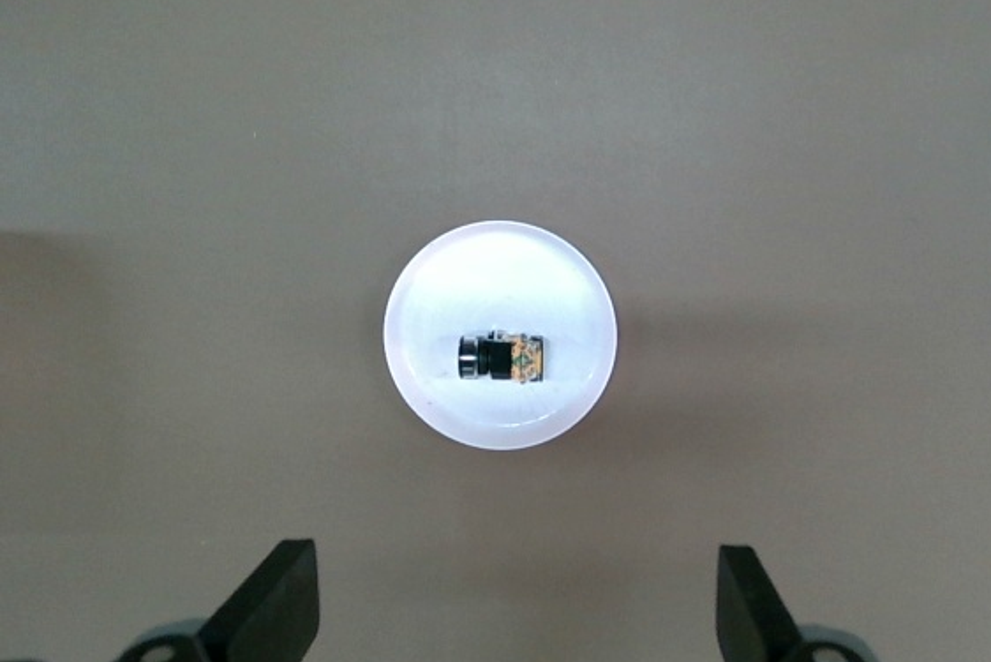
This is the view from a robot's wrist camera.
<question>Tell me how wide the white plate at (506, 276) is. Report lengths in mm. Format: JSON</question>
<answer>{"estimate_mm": 185}</answer>
